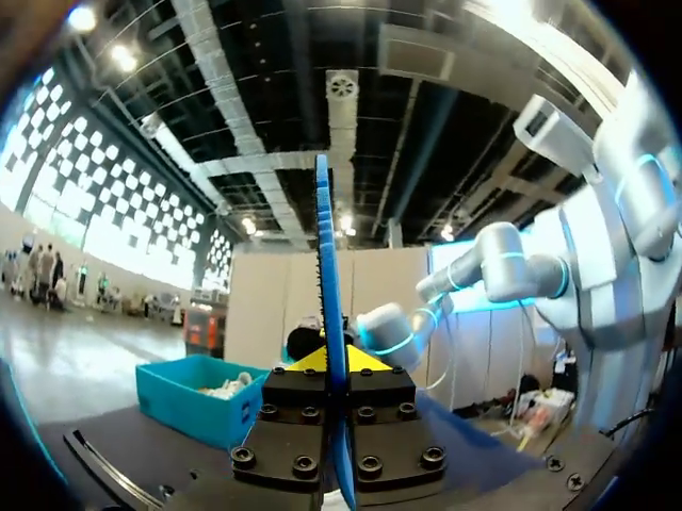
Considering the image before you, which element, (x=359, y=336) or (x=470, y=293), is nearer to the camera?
(x=359, y=336)

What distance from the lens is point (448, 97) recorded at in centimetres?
396.3

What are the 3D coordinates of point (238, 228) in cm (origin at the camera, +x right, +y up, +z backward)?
(-417.4, 135.3, -861.3)

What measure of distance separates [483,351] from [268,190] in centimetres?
722.2

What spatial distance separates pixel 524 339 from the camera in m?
1.467

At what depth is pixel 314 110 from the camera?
4.892 metres

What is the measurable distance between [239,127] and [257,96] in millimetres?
991

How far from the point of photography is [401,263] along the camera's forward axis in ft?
7.620

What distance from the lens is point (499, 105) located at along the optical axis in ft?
12.194

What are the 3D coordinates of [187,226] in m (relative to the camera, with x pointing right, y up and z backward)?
(-5.761, 1.320, -7.073)

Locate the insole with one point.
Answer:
[326,320]

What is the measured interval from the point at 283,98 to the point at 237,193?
4.206 m

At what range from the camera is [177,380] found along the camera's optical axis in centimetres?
51.6

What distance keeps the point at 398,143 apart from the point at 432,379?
5960 mm

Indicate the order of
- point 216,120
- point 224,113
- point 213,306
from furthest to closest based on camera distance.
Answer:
point 216,120, point 224,113, point 213,306

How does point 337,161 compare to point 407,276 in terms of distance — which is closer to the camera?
point 407,276

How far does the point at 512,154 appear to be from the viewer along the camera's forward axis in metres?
4.545

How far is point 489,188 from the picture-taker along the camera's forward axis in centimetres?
590.5
